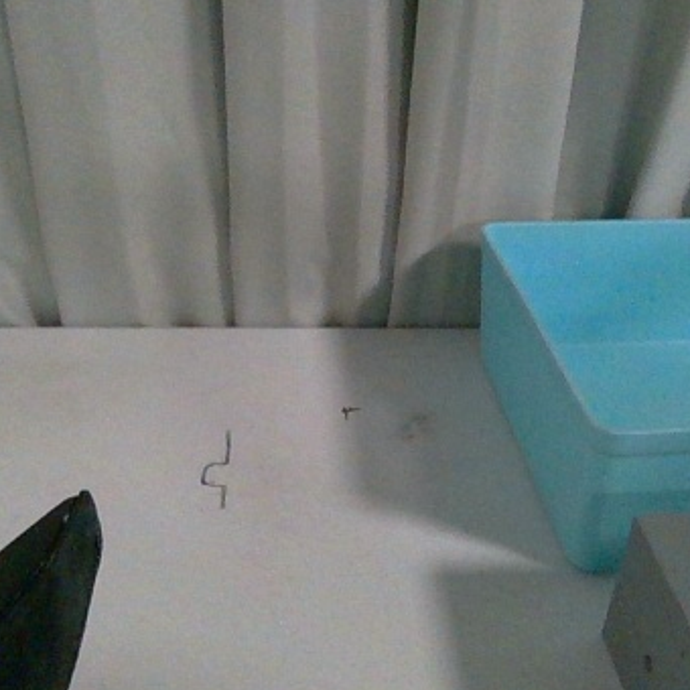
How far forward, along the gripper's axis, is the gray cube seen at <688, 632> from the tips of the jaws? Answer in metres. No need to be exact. 0.13 metres
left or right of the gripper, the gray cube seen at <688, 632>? right
